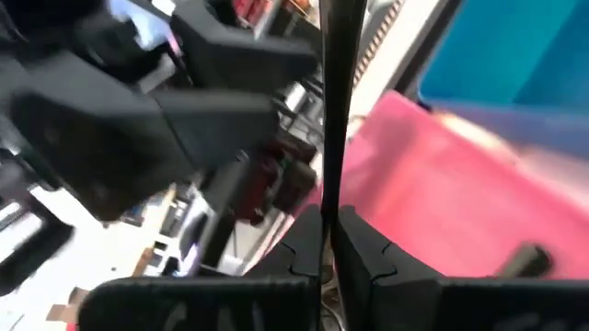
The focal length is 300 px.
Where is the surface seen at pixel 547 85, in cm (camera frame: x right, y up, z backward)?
(16.4, 5.2, -19.1)

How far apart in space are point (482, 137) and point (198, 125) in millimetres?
204

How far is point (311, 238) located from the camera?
0.248 feet

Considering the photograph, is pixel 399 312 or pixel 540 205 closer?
pixel 399 312

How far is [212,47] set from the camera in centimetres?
14.6

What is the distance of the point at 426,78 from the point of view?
0.657 ft

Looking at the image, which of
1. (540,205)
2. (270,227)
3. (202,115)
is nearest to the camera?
(202,115)

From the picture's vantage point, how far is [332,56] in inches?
2.23

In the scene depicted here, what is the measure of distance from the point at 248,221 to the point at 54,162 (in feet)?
0.70

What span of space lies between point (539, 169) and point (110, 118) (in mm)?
219

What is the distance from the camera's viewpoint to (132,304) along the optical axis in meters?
0.04

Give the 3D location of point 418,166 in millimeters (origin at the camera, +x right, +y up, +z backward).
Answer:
(107, 0, -258)

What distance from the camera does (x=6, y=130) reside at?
0.10 meters

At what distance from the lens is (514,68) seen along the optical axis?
0.677ft

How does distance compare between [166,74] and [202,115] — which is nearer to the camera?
[202,115]

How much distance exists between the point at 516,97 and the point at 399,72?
5.60 inches

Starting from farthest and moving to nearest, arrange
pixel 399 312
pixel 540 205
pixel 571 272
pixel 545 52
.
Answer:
pixel 545 52
pixel 540 205
pixel 571 272
pixel 399 312

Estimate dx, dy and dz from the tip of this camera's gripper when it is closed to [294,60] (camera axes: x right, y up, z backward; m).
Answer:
(-0.011, 0.066, -0.024)

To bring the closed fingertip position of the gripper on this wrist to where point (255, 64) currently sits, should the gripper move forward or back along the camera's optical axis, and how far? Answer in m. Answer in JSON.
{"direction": "forward", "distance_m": 0.034}

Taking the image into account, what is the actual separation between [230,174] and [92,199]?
0.496 feet

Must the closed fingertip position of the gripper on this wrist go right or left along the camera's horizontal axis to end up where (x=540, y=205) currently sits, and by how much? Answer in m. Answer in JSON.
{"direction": "right", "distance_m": 0.126}

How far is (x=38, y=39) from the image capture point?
12.8 cm

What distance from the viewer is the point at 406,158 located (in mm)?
267

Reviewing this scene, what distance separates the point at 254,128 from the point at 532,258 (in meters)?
0.16

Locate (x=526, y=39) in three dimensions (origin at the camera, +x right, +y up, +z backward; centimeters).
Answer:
(15.8, 8.7, -20.2)

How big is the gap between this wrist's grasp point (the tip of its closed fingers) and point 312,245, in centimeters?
3.8

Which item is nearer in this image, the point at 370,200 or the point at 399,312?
the point at 399,312
